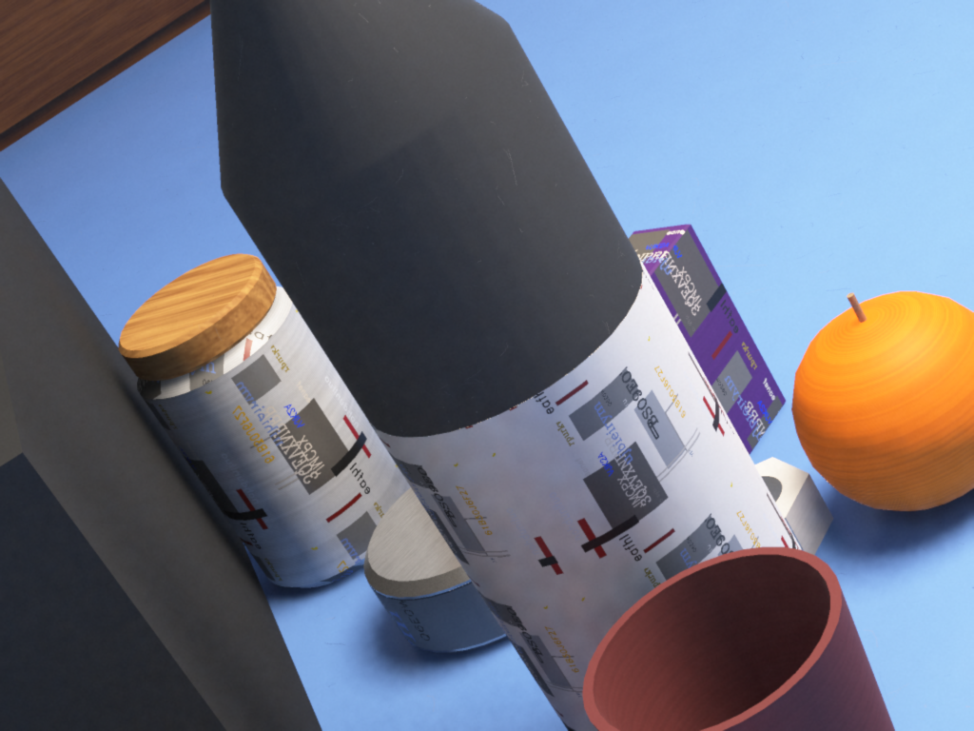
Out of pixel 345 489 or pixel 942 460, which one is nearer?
pixel 942 460

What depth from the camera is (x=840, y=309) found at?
86.9 cm

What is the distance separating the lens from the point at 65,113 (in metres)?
1.706

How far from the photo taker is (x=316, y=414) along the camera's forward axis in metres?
0.863

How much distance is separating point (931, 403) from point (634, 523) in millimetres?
135

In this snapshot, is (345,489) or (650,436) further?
(345,489)

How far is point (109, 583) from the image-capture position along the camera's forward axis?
1.849 feet

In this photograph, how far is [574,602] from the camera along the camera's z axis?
61.5cm

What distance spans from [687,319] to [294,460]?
0.169 m

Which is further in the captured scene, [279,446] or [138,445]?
[279,446]

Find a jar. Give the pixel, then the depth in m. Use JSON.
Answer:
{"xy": [262, 420], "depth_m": 0.852}

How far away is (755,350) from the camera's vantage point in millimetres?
821

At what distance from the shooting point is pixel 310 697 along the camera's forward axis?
32.65 inches

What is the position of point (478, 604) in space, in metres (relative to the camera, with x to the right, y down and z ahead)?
(-0.003, 0.084, 0.783)

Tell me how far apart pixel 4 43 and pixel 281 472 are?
0.906m

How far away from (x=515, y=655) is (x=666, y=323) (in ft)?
0.682

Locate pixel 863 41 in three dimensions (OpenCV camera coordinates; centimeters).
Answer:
(18.0, -15.5, 106.9)

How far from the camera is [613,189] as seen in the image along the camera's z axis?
42.24 inches
